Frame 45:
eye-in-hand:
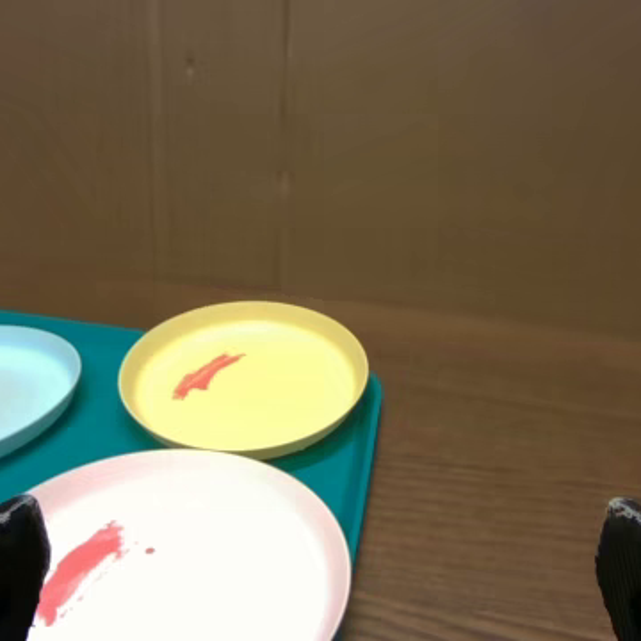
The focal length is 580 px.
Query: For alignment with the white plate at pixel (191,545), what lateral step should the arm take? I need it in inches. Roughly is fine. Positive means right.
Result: -3
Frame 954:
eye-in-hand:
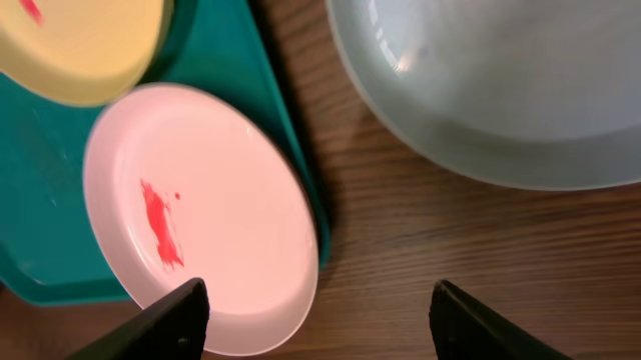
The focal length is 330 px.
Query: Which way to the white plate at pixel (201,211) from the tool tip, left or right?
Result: left
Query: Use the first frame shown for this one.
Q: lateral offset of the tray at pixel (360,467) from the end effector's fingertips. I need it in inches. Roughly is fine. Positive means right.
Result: 1
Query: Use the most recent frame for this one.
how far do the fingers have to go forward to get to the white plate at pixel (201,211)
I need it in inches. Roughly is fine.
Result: 5
